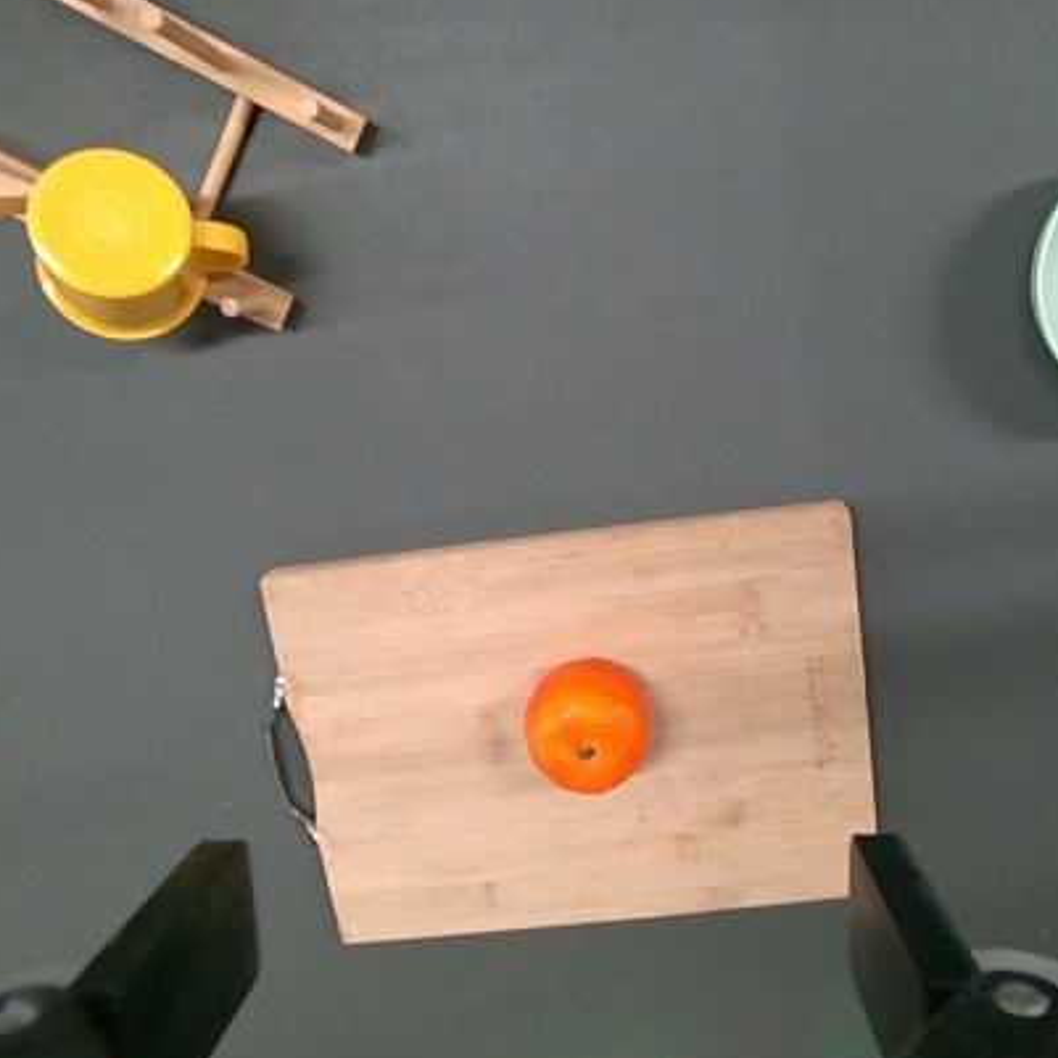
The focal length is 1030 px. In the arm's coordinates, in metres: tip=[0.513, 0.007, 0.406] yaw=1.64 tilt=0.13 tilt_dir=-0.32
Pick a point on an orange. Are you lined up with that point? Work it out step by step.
Orange: at (587, 716)
Going straight down, the gripper lands at: (636, 478)
Gap right in the image ≈ -0.026 m
Gap up in the image ≈ -0.113 m
Image right, in the arm's axes = (cos(yaw), sin(yaw)) = (cos(1.64), sin(1.64)) = (-0.069, 0.998)
Image up, in the arm's axes = (-sin(yaw), cos(yaw)) = (-0.998, -0.069)
Move = gap right × image right + gap up × image up = -0.026 × (-0.069, 0.998) + (-0.113) × (-0.998, -0.069) = (0.115, -0.018) m
New position = tip + move = (0.513, 0.007) + (0.115, -0.018) = (0.628, -0.011) m
Distance to move = √(0.115² + (-0.018)²) = 0.116 m
Lined up (within 0.02 m)? 0.116 ≥ 0.02, so no
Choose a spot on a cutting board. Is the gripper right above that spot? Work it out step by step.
Cutting board: at (415, 653)
Going straight down, the gripper lands at: (636, 478)
Gap right in the image ≈ -0.127 m
Gap up in the image ≈ -0.097 m
Image right, in the arm's axes = (cos(yaw), sin(yaw)) = (cos(1.64), sin(1.64)) = (-0.069, 0.998)
Image up, in the arm's axes = (-sin(yaw), cos(yaw)) = (-0.998, -0.069)
Move = gap right × image right + gap up × image up = -0.127 × (-0.069, 0.998) + (-0.097) × (-0.998, -0.069) = (0.106, -0.120) m
New position = tip + move = (0.513, 0.007) + (0.106, -0.120) = (0.619, -0.113) m
Distance to move = √(0.106² + (-0.120)²) = 0.160 m
Lined up (within 0.02 m)? 0.160 ≥ 0.02, so no
